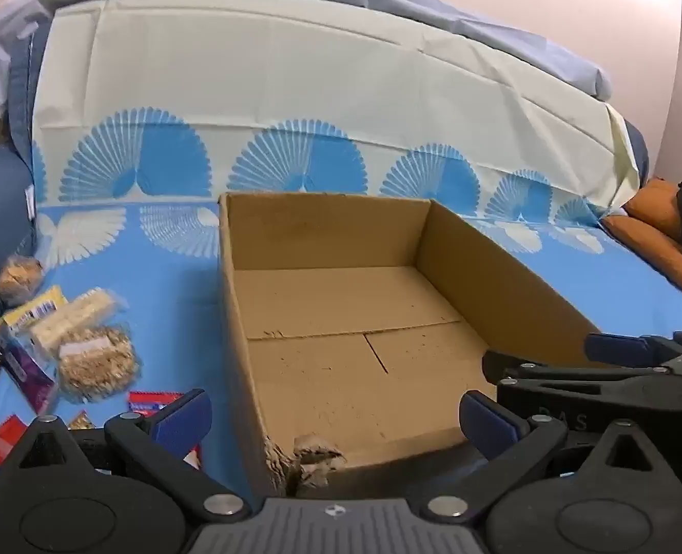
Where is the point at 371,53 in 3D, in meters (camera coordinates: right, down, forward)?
(0.060, -0.442, 0.658)

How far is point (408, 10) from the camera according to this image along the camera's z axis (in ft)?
2.18

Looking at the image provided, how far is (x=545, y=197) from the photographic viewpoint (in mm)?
946

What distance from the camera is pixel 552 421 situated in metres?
0.09

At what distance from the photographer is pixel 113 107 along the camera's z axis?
1.675ft

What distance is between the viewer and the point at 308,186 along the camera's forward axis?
70.2cm

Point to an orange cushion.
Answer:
(672,246)

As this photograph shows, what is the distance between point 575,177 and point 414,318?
897 millimetres

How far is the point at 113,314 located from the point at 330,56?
0.57 m

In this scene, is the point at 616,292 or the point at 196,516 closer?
the point at 196,516

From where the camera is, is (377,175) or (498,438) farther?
(377,175)

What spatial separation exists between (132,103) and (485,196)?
0.78m

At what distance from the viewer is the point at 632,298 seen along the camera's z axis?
2.204 feet

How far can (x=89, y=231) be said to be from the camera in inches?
20.96

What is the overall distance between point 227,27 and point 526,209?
2.746ft

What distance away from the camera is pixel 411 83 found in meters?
0.71

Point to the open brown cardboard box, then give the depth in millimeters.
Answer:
(349, 349), 373 millimeters

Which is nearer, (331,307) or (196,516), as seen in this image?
(196,516)

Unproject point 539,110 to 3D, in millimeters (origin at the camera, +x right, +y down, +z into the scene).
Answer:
(528, -453, 853)
